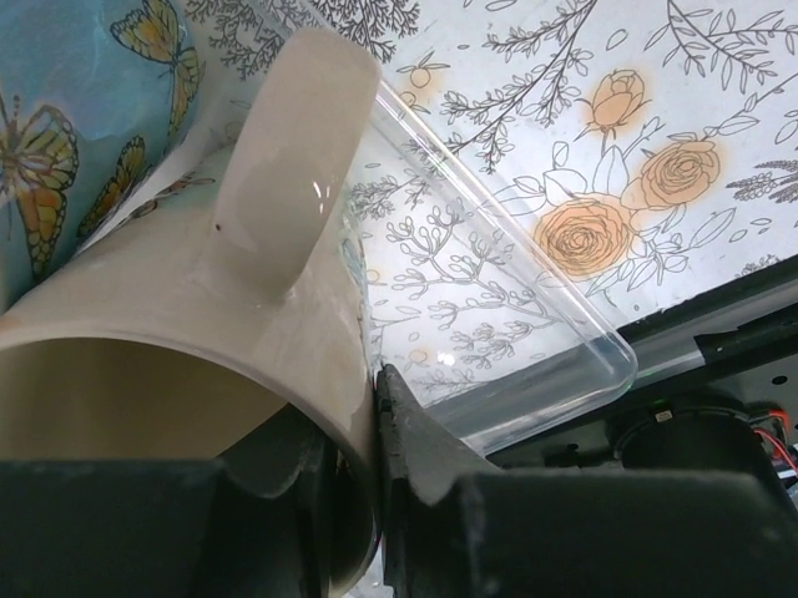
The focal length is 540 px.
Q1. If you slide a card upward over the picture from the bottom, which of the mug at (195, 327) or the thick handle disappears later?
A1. The thick handle

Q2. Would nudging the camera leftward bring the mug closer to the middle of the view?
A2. Yes

